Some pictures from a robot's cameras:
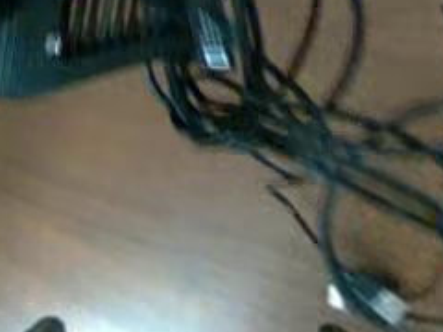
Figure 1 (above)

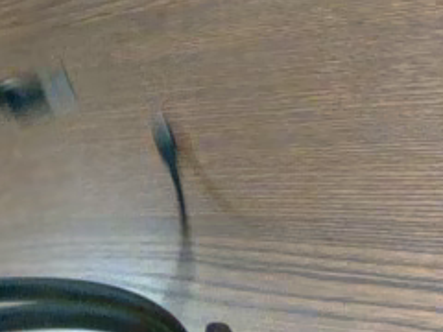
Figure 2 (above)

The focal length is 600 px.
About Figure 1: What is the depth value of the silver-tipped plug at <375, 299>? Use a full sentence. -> The silver-tipped plug at <375, 299> is at a depth of 32.8 centimetres.
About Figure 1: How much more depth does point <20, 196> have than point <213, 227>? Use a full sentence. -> Taking point <213, 227> as the reference, point <20, 196> is farther away by 12.0 centimetres.
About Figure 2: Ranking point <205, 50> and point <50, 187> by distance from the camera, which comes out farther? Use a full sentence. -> Depth comparison of point <205, 50> and point <50, 187>: the farther is point <50, 187>.
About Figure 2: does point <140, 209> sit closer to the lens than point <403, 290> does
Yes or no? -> No
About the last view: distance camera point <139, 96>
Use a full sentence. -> The camera is separated from point <139, 96> by 33.3 centimetres.
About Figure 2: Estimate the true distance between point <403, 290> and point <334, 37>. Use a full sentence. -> Taking depth into account, point <403, 290> and point <334, 37> are 12.0 centimetres apart.
